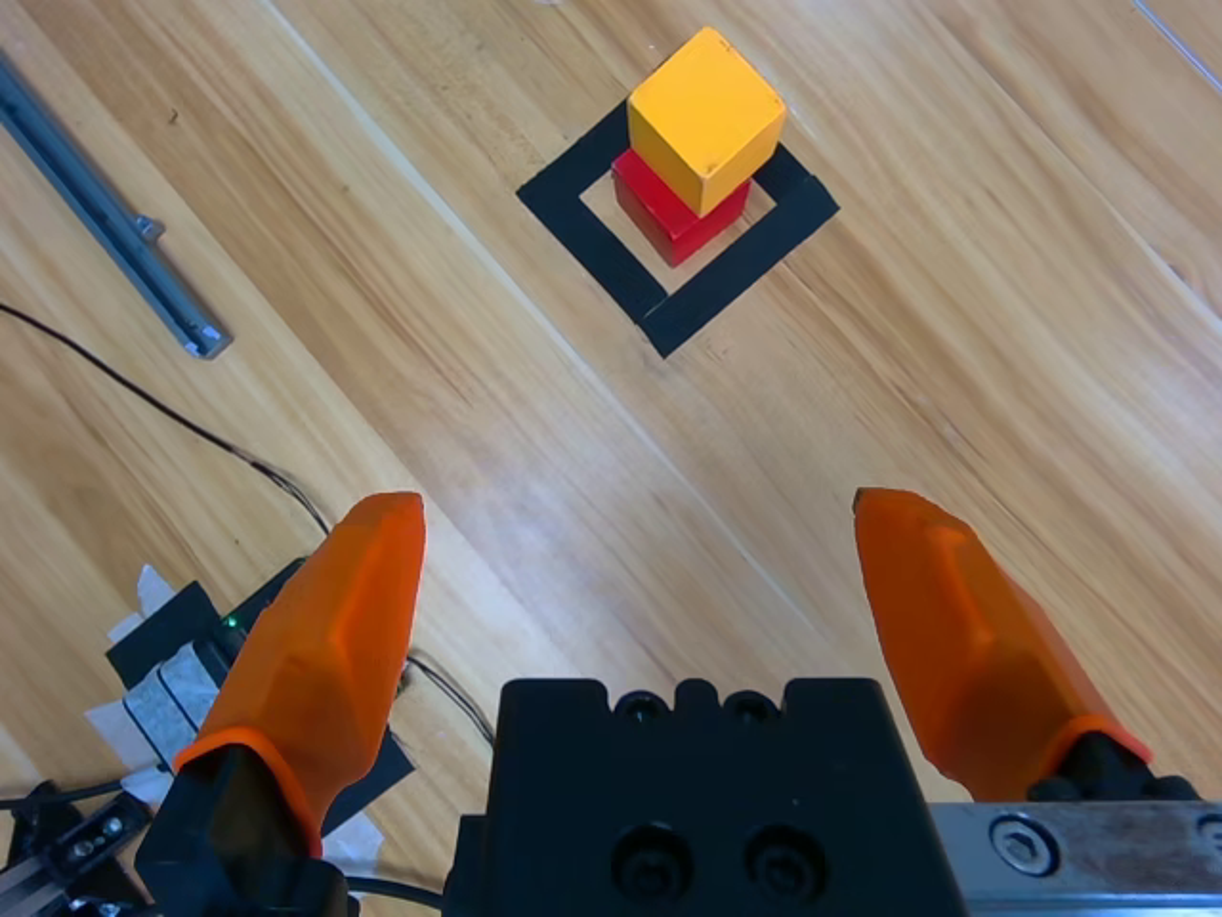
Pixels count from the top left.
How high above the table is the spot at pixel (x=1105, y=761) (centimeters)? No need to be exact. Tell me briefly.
It's 24 cm up.

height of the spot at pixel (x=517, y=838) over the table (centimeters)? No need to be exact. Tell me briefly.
Its height is 26 cm.

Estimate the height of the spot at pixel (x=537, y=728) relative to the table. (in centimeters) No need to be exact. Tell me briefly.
Its height is 25 cm.

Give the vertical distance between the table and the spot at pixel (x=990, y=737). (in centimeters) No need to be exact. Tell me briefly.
It's 22 cm up.

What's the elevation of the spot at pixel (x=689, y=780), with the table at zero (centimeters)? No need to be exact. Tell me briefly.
Its height is 26 cm.

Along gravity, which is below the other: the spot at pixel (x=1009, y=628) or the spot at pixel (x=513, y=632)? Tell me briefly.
It's the spot at pixel (x=513, y=632).

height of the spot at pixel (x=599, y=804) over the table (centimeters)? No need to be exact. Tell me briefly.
Its height is 26 cm.

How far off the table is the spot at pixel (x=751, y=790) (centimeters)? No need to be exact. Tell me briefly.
Its height is 26 cm.

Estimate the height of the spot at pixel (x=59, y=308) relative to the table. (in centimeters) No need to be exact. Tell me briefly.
Its height is 0 cm.

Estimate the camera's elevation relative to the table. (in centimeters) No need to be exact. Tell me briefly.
It's 33 cm up.

